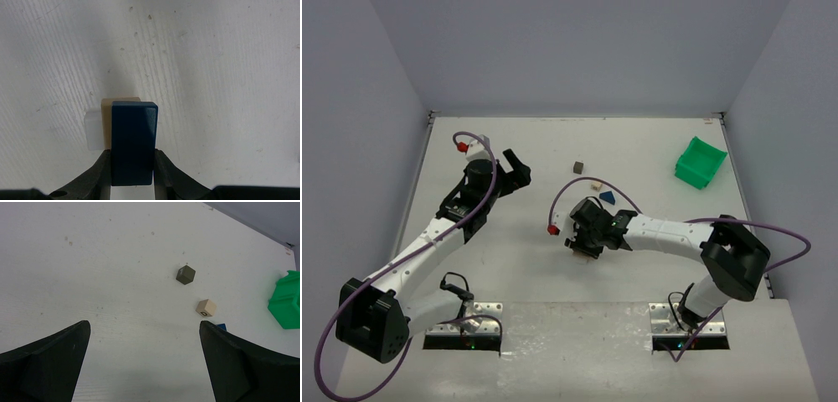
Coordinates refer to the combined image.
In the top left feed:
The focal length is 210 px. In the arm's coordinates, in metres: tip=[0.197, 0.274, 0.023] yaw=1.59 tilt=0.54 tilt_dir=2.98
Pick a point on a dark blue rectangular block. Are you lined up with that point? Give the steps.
Dark blue rectangular block: pixel (132, 139)
Spot straight below the gripper: (134, 149)
Offset right in the image ≈ -0.003 m
Offset up in the image ≈ 0.013 m
Image right, in the arm's axes = (cos(yaw), sin(yaw)) = (cos(1.59), sin(1.59)) = (-0.019, 1.000)
Image up, in the arm's axes = (-sin(yaw), cos(yaw)) = (-1.000, -0.019)
Move = offset right × image right + offset up × image up = -0.003 × (-0.019, 1.000) + 0.013 × (-1.000, -0.019) = (-0.013, -0.003) m
Target = tip + move = (0.197, 0.274) + (-0.013, -0.003) = (0.184, 0.271) m
Length of the move = √((-0.013)² + (-0.003)²) = 0.013 m
Lined up (within 0.02 m)? 0.013 < 0.02, so yes
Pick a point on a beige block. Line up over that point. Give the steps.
Beige block: pixel (106, 118)
Spot straight below the gripper: (134, 149)
Offset right in the image ≈ -0.019 m
Offset up in the image ≈ 0.023 m
Image right, in the arm's axes = (cos(yaw), sin(yaw)) = (cos(1.59), sin(1.59)) = (-0.019, 1.000)
Image up, in the arm's axes = (-sin(yaw), cos(yaw)) = (-1.000, -0.019)
Move = offset right × image right + offset up × image up = -0.019 × (-0.019, 1.000) + 0.023 × (-1.000, -0.019) = (-0.023, -0.019) m
Target = tip + move = (0.197, 0.274) + (-0.023, -0.019) = (0.174, 0.255) m
Length of the move = √((-0.023)² + (-0.019)²) = 0.030 m
Lined up to begin with (within 0.02 m)? 0.030 ≥ 0.02, so no
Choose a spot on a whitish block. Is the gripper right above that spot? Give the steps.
Whitish block: pixel (93, 131)
Spot straight below the gripper: (134, 149)
Offset right in the image ≈ -0.032 m
Offset up in the image ≈ 0.002 m
Image right, in the arm's axes = (cos(yaw), sin(yaw)) = (cos(1.59), sin(1.59)) = (-0.019, 1.000)
Image up, in the arm's axes = (-sin(yaw), cos(yaw)) = (-1.000, -0.019)
Move = offset right × image right + offset up × image up = -0.032 × (-0.019, 1.000) + 0.002 × (-1.000, -0.019) = (-0.001, -0.032) m
Target = tip + move = (0.197, 0.274) + (-0.001, -0.032) = (0.196, 0.242) m
Length of the move = √((-0.001)² + (-0.032)²) = 0.032 m
Lined up (within 0.02 m)? 0.032 ≥ 0.02, so no
